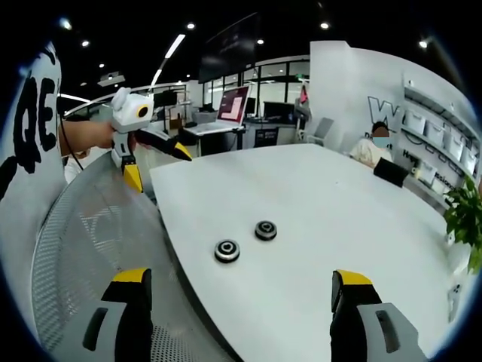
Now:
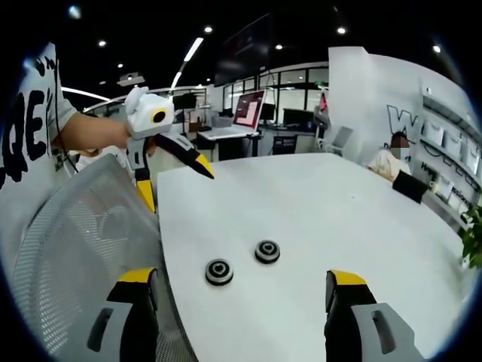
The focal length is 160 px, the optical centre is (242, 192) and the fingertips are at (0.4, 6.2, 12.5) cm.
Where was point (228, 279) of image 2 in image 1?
[236, 256]
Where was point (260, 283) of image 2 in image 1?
[264, 258]
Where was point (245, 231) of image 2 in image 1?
[242, 214]
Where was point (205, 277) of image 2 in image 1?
[215, 256]
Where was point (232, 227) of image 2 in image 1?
[230, 211]
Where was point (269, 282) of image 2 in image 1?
[271, 256]
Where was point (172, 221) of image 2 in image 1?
[172, 209]
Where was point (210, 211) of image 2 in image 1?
[207, 199]
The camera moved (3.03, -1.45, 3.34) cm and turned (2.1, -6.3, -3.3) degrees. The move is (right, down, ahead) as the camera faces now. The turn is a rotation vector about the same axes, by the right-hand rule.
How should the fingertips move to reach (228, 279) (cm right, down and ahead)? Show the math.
Same point in image 1: (236, 256)
Lens distortion: significant, but it mostly cancels in the depth
Corrected for the turn = (236, 256) rotated by (-2.1, 6.3, 3.3) degrees = (250, 263)
Disparity in x = 250 - 228 = 22 px
Pixels from centre = 250 - 242 = 8 px
Depth = (focal length * move right - pixels from centre * move ahead) / disparity = (160 * 3.03 - 8 * 3.34) / 22 = (484.8 - 26.72) / 22 = 458.08 / 22 = 20.8 cm
Right of the camera ≈ -2.0 cm
Down from the camera ≈ 12.7 cm
Offset = (right, down, depth) - fingertips = (-2.0, 12.7, 20.8) - (0.4, 6.2, 12.5) = (-2.4, 6.5, 8.3) cm
Would closing now pinch that exact spot? no
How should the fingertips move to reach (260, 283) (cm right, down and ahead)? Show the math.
Same point in image 1: (264, 258)
Lens distortion: too large to triangulate
Estimated depth ≈ 21.4 cm
Right of the camera ≈ 2.8 cm
Down from the camera ≈ 13.9 cm
Offset = (right, down, depth) - fingertips = (2.8, 13.9, 21.4) - (0.4, 6.2, 12.5) = (2.4, 7.7, 8.9) cm
Would closing now pinch that exact spot? no
